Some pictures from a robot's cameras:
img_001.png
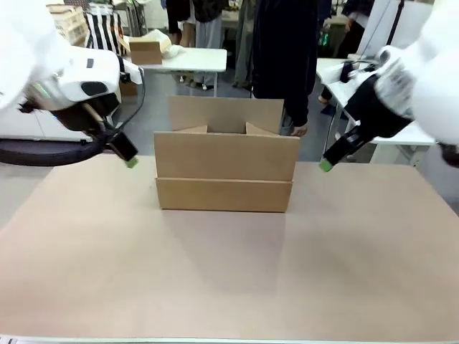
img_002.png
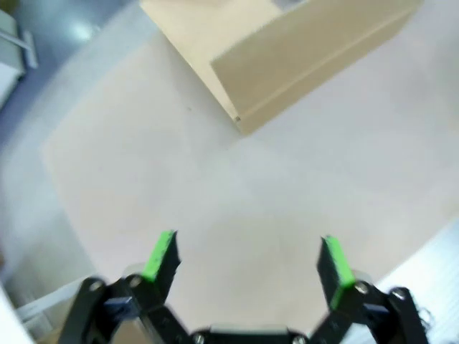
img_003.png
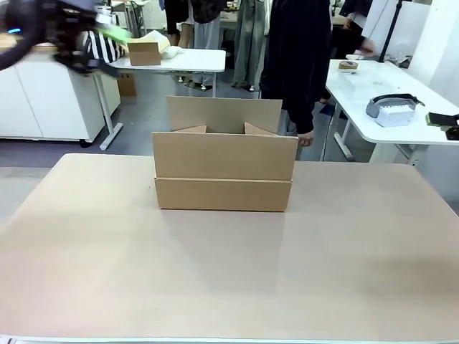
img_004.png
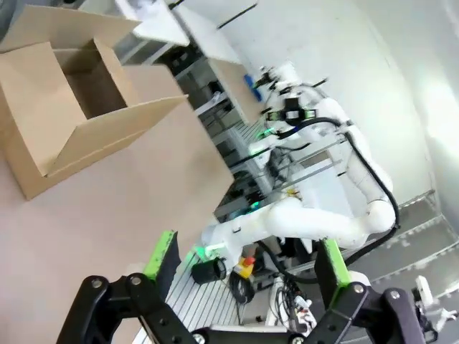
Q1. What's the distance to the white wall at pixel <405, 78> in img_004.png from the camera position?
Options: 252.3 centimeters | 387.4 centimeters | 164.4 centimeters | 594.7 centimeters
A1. 252.3 centimeters

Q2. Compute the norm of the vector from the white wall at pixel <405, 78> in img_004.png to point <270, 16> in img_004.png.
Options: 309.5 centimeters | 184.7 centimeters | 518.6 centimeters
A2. 184.7 centimeters

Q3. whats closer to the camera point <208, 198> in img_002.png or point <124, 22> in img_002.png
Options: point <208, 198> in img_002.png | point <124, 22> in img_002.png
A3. point <208, 198> in img_002.png

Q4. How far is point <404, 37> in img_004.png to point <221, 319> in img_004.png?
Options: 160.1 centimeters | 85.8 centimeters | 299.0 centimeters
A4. 299.0 centimeters

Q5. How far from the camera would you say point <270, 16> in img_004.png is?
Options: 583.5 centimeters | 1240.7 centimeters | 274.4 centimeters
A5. 274.4 centimeters

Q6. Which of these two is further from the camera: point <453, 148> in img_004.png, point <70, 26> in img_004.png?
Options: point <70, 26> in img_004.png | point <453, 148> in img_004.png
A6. point <453, 148> in img_004.png

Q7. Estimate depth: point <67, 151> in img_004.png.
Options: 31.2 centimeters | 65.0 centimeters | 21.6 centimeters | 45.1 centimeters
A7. 31.2 centimeters

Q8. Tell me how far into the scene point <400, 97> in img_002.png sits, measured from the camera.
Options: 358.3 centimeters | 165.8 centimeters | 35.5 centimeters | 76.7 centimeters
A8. 35.5 centimeters

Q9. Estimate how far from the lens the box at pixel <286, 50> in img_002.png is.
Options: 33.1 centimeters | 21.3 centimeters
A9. 21.3 centimeters

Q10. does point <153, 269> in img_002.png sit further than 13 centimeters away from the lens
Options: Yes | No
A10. No

